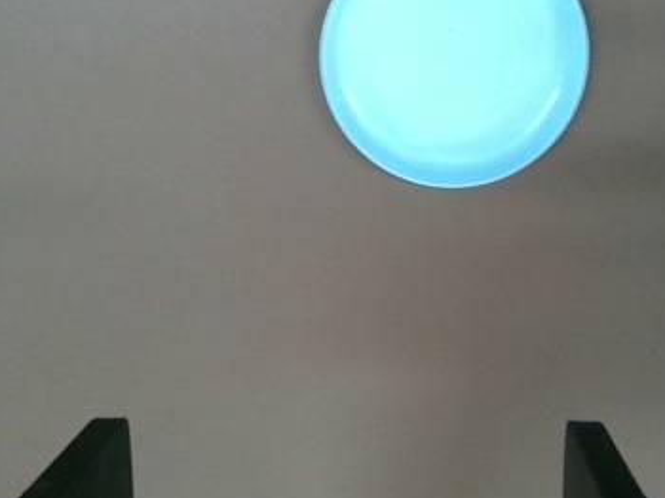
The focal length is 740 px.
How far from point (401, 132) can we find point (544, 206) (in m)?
0.123

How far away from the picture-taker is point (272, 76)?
0.539 metres

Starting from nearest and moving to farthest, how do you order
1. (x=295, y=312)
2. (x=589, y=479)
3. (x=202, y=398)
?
(x=589, y=479) → (x=295, y=312) → (x=202, y=398)

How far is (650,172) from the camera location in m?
0.530

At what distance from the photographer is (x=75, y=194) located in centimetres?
59.3

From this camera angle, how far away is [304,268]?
1.945 feet

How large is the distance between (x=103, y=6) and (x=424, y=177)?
264 millimetres

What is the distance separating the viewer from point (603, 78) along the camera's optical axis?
1.672 feet

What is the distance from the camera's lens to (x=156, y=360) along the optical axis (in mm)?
640

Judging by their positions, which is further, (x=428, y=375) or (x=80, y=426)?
(x=80, y=426)

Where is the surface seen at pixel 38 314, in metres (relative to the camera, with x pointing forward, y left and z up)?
(0.637, 0.241, -0.053)

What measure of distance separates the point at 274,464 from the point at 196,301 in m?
0.165

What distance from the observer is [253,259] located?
595 millimetres

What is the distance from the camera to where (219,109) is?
21.76 inches

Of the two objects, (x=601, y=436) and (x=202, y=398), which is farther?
(x=202, y=398)

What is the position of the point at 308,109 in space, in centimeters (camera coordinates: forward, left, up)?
(54.4, 1.7, 10.4)

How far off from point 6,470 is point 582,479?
672mm

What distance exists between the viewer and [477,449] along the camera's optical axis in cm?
63.6

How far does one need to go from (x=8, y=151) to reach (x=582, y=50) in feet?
1.438

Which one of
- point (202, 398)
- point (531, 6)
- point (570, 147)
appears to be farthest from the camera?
point (202, 398)

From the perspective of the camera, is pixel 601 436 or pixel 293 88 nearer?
pixel 601 436

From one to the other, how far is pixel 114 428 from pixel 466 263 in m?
0.447

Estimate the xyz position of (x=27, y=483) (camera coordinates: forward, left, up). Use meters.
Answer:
(0.704, 0.272, -0.209)
